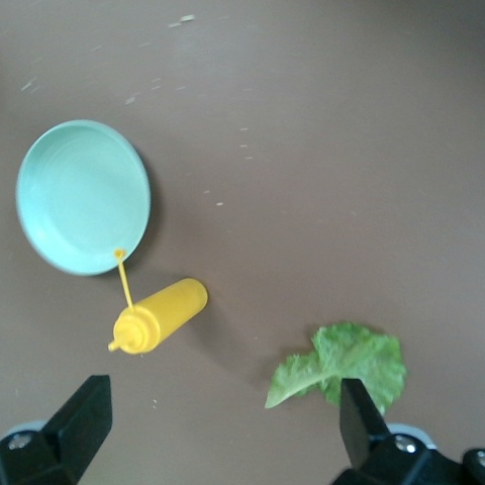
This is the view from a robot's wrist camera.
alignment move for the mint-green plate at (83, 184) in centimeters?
21.8 cm left, 9.8 cm up
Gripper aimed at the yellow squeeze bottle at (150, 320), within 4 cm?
no
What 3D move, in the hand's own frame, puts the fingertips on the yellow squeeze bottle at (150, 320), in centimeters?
8.8 cm left, 3.8 cm down, 21.0 cm forward
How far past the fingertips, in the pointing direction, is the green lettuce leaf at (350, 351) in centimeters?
28.8 cm
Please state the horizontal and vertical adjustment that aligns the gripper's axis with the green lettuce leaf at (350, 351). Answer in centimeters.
12.6 cm right, 10.1 cm down
